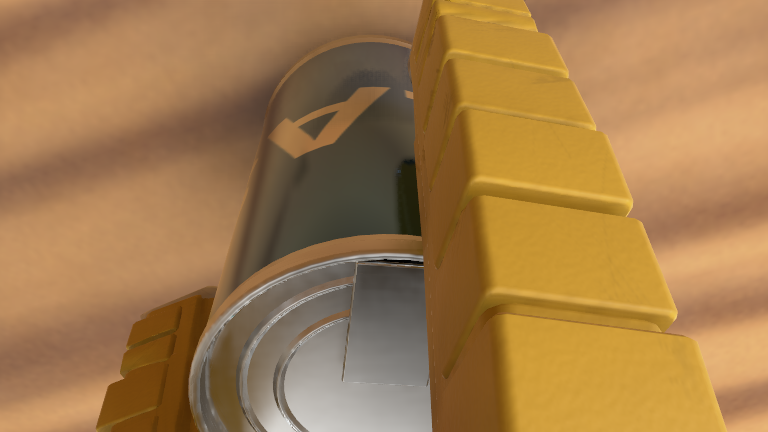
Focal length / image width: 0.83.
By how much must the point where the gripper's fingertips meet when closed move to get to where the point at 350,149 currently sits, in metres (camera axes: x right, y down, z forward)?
(-0.010, -0.022, -0.026)

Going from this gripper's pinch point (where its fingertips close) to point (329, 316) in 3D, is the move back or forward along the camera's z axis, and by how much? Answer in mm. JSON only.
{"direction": "back", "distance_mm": 43}

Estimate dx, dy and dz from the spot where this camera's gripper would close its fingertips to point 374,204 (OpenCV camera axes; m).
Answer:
(-0.005, -0.012, -0.043)

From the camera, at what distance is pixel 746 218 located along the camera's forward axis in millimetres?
208

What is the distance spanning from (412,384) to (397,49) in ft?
0.30

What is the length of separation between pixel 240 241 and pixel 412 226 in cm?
3.3

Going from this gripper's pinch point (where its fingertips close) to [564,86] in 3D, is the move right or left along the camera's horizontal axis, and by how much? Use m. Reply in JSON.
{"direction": "right", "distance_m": 0.019}

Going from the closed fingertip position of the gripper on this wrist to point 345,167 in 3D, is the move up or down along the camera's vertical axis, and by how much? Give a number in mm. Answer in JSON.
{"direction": "up", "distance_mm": 19}

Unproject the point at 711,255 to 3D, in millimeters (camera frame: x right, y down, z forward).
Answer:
(110, 13, 215)

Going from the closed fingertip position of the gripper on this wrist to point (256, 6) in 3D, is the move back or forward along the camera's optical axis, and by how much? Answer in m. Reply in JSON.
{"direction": "forward", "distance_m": 0.026}

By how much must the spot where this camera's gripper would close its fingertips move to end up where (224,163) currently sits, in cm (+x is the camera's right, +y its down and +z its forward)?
(-5.1, -2.6, 4.9)

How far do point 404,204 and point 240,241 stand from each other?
0.03 m

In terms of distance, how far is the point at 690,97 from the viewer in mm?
185

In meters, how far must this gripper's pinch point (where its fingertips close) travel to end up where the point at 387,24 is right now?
0.07

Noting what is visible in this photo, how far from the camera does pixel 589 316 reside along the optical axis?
2.05 inches

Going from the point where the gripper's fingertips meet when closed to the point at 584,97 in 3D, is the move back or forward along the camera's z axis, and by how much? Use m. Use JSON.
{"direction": "forward", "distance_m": 0.043}

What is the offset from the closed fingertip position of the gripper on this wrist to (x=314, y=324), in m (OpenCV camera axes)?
(-0.014, 0.006, -0.042)

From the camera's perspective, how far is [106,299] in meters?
0.22

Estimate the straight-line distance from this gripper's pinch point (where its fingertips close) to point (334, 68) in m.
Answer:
0.05

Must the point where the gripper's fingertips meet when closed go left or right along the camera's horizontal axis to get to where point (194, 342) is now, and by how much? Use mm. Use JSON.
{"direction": "left", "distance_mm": 42}
